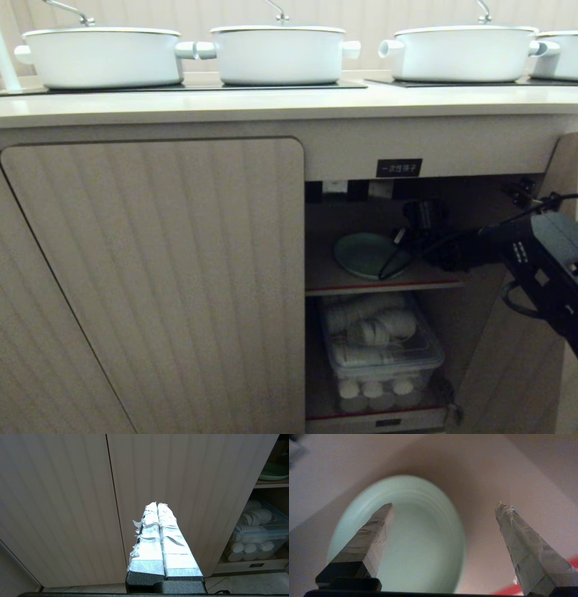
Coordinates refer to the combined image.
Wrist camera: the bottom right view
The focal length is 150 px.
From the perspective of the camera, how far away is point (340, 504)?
28.4 cm

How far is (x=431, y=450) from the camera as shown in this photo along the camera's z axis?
0.23 metres

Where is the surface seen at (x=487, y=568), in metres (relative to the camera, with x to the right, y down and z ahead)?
(0.060, 0.059, 0.163)

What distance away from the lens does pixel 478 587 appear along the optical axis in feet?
0.54

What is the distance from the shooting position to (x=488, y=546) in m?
0.17

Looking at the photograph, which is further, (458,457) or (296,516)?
(296,516)

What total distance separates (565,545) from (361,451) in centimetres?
31.1

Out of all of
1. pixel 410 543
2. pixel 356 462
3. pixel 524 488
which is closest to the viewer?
pixel 524 488

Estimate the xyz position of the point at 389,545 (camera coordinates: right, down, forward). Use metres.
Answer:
(-0.064, 0.042, 0.210)

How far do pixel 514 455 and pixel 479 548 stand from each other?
12.2 centimetres

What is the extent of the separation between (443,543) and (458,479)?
0.296 feet

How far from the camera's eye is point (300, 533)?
0.992 feet

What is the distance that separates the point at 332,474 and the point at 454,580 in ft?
0.90

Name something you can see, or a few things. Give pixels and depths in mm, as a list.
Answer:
- pale mint-green dish [415, 543]: 198 mm

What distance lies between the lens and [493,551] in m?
0.16

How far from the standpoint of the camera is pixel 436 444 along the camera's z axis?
9.18 inches

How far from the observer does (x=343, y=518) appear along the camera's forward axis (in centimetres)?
23.5

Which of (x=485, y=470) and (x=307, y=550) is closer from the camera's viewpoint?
(x=485, y=470)
